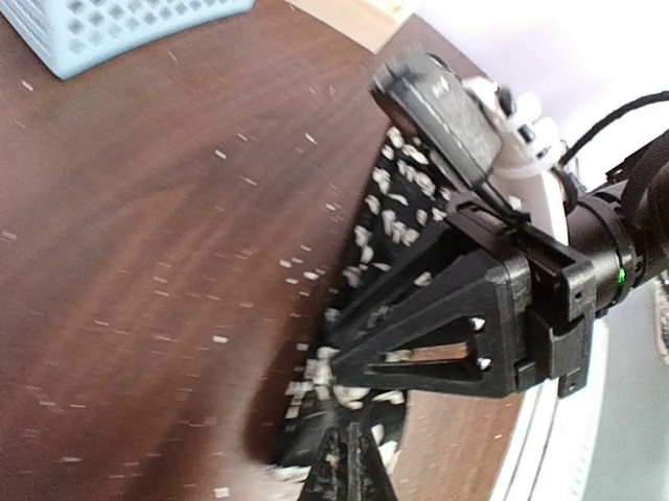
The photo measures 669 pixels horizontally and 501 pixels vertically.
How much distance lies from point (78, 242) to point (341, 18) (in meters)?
0.32

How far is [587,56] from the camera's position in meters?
0.41

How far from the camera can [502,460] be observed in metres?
0.20

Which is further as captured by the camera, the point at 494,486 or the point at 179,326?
the point at 494,486

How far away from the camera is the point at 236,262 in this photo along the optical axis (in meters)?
0.18

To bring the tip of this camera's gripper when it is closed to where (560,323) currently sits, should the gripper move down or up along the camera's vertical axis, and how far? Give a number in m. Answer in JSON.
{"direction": "up", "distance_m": 0.030}

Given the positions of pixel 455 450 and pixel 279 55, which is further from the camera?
pixel 279 55

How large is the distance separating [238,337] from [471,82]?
5.81 inches

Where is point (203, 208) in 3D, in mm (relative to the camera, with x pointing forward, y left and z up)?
(179, 76, 28)

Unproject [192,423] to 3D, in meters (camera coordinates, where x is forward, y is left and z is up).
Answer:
(0.136, 0.068, -0.073)

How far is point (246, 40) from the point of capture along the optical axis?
0.818ft

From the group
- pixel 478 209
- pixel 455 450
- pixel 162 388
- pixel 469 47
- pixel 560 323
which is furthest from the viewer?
pixel 469 47

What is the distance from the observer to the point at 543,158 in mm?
107

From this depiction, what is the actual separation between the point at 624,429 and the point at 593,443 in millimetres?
96

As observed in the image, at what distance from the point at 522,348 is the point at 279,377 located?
0.11 meters

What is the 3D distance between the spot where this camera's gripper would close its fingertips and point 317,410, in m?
0.06

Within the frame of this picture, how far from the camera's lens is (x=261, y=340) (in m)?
0.17

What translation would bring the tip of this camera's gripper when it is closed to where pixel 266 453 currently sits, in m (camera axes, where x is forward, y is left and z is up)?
(0.051, 0.037, -0.038)

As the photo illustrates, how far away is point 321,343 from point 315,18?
328 millimetres

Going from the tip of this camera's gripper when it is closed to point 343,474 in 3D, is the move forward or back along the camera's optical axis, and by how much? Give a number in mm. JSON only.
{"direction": "back", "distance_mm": 23}

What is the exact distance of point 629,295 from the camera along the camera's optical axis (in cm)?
41.9

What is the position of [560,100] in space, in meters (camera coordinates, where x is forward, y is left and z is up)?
(0.484, -0.373, 0.276)

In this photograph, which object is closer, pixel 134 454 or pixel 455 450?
pixel 134 454

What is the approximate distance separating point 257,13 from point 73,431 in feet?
1.17

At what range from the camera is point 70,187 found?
5.73 inches

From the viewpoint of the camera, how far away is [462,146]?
11.1 cm

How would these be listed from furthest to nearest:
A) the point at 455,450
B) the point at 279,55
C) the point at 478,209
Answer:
the point at 279,55 > the point at 455,450 > the point at 478,209
